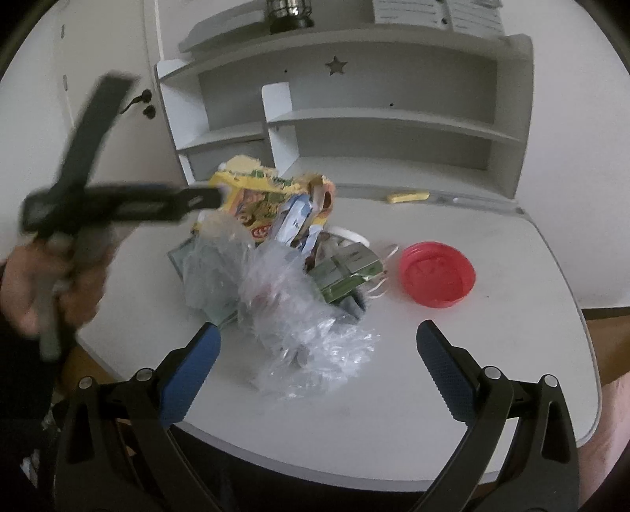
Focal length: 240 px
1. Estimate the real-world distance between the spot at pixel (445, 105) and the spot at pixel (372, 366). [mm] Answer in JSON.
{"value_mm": 517}
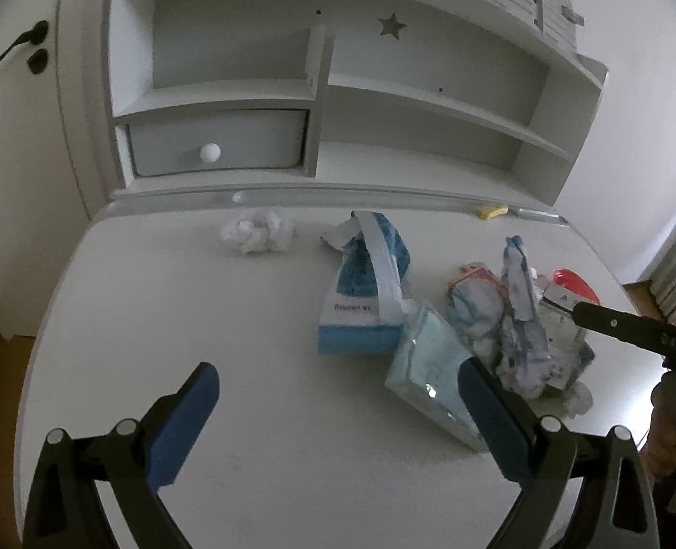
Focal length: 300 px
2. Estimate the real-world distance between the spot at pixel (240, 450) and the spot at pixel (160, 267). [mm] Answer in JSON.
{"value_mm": 166}
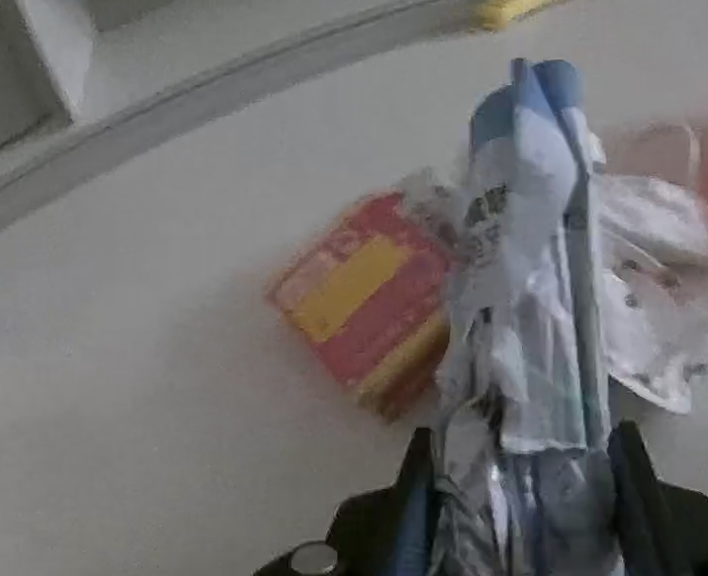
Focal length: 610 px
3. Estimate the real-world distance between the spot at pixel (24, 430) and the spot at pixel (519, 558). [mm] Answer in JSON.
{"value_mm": 173}
